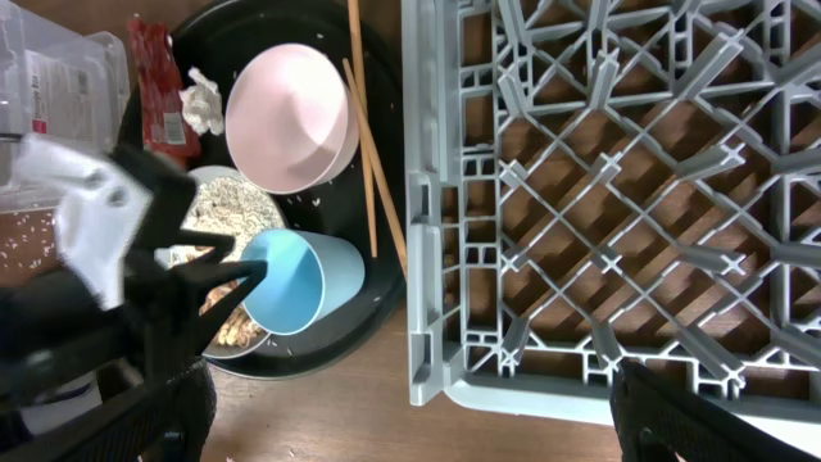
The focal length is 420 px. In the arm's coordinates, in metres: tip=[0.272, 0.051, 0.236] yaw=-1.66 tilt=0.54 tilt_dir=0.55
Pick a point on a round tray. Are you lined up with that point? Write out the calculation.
Round tray: pixel (237, 27)
Where the gripper would land: (514, 274)
Error right in the image ≈ -0.267 m
Error up in the image ≈ 0.234 m
Image right, in the arm's axes = (cos(yaw), sin(yaw)) = (cos(-1.66), sin(-1.66)) = (-0.089, -0.996)
Image up, in the arm's axes = (-sin(yaw), cos(yaw)) = (0.996, -0.089)
Move = error right × image right + error up × image up = -0.267 × (-0.089, -0.996) + 0.234 × (0.996, -0.089) = (0.257, 0.245) m
Target = tip + move = (0.272, 0.051) + (0.257, 0.245) = (0.529, 0.296) m
Distance to move = √(0.257² + 0.245²) = 0.355 m
Lined up (within 0.02 m)? 0.355 ≥ 0.02, so no
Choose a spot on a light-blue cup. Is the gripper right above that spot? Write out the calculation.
Light-blue cup: pixel (295, 258)
Where the gripper would land: (514, 274)
Error right in the image ≈ -0.164 m
Error up in the image ≈ 0.010 m
Image right, in the arm's axes = (cos(yaw), sin(yaw)) = (cos(-1.66), sin(-1.66)) = (-0.089, -0.996)
Image up, in the arm's axes = (-sin(yaw), cos(yaw)) = (0.996, -0.089)
Move = error right × image right + error up × image up = -0.164 × (-0.089, -0.996) + 0.010 × (0.996, -0.089) = (0.025, 0.162) m
Target = tip + move = (0.272, 0.051) + (0.025, 0.162) = (0.297, 0.213) m
Distance to move = √(0.025² + 0.162²) = 0.164 m
Lined up (within 0.02 m)? 0.164 ≥ 0.02, so no
